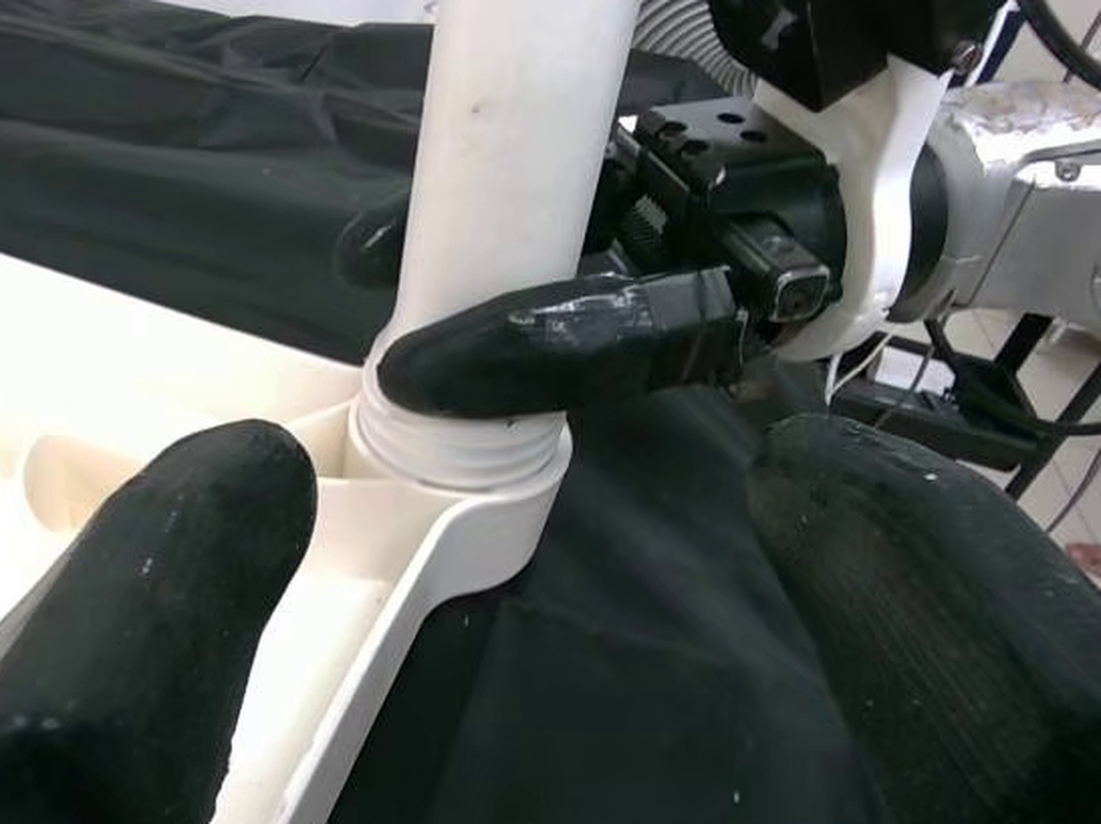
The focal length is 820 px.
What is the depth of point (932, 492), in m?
0.07
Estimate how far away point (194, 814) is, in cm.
6.4
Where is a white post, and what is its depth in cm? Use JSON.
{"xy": [539, 1], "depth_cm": 14.5}
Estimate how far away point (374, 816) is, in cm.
16.4
